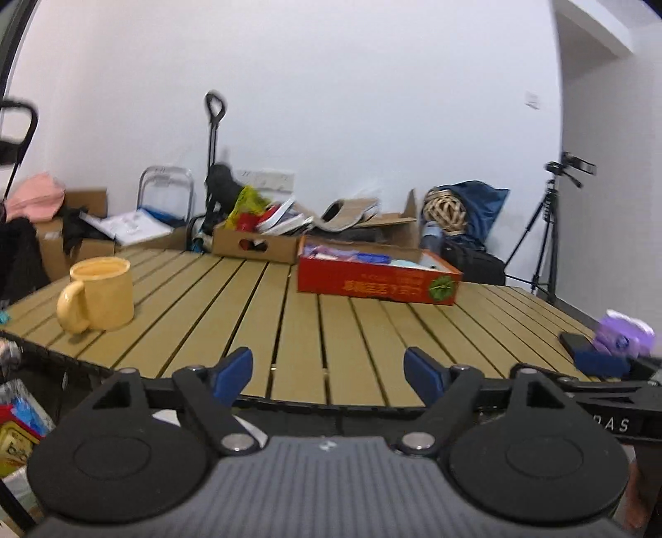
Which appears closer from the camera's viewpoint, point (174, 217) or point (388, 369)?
point (388, 369)

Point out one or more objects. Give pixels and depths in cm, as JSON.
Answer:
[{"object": "slatted table", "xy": [257, 315], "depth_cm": 46.6}]

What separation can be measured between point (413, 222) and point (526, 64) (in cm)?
127.8

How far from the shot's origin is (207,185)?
1.071 meters

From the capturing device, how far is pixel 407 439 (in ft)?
0.198

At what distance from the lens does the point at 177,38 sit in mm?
1054

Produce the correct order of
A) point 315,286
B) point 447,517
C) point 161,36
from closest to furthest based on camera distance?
point 447,517 < point 315,286 < point 161,36

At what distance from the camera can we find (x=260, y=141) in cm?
125.0

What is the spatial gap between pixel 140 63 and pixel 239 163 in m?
0.830

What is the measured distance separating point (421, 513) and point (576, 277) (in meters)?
2.914

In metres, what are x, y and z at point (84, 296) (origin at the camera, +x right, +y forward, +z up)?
(-0.311, 0.302, -0.025)

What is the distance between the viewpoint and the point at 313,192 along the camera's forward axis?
4.336 feet

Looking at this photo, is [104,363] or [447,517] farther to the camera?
[104,363]

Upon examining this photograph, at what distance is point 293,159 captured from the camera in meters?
1.279

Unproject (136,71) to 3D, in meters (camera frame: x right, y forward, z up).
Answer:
(-0.976, 1.084, 1.043)

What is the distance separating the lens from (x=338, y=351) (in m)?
0.390

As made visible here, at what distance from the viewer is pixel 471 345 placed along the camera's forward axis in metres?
0.440

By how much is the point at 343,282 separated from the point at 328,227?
1.063 feet
